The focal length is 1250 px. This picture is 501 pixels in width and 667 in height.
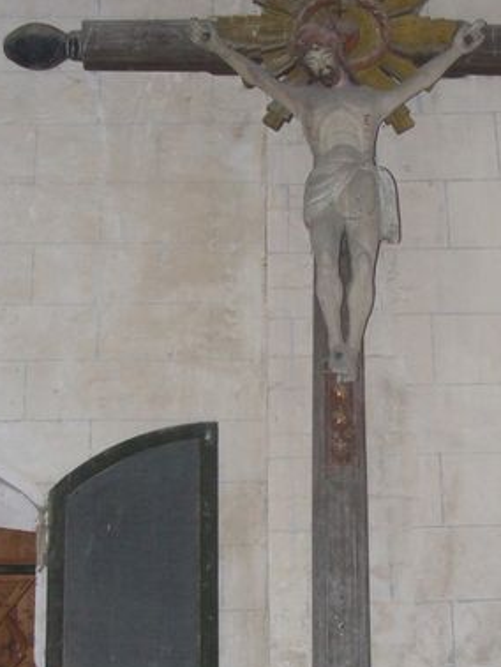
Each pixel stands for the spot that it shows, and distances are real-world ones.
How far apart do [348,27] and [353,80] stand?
0.63 ft

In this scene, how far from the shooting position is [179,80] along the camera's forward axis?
18.2ft

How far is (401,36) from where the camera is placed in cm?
473

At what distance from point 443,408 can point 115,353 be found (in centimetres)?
137

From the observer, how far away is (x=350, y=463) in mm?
4273

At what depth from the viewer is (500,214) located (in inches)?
204

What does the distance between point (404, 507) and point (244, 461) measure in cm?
68

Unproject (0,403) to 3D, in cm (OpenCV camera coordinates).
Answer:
(-103, 29, 517)

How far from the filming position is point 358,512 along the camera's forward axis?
422 cm

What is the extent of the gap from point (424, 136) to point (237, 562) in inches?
76.5

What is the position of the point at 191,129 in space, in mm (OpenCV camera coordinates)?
(-255, -884, 5471)

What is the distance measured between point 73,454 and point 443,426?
1.50m

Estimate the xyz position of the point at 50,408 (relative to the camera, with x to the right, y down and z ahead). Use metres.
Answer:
(-0.82, 0.31, 5.15)

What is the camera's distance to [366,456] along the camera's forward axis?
174 inches

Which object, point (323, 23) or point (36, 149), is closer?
point (323, 23)

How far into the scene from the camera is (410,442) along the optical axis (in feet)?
16.1

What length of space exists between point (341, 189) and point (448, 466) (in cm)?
123

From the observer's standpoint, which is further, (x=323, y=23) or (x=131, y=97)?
(x=131, y=97)

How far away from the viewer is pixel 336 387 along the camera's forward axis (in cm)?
433

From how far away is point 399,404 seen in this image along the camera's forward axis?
4.97 meters
